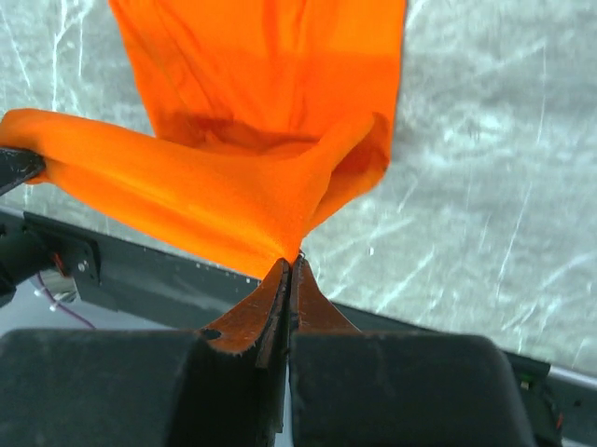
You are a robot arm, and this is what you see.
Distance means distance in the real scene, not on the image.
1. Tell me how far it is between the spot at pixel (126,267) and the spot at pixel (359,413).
Approx. 50.1 cm.
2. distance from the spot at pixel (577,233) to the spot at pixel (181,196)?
Approx. 29.6 cm.
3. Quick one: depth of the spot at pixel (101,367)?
Approx. 3.2 cm.
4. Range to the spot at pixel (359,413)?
Approx. 2.9 cm.
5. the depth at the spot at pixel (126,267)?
Approx. 46.9 cm.
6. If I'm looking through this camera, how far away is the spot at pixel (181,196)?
Approx. 19.0 cm.
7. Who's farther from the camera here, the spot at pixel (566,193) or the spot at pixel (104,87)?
The spot at pixel (104,87).
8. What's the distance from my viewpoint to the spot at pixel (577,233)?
Approx. 28.6 cm.
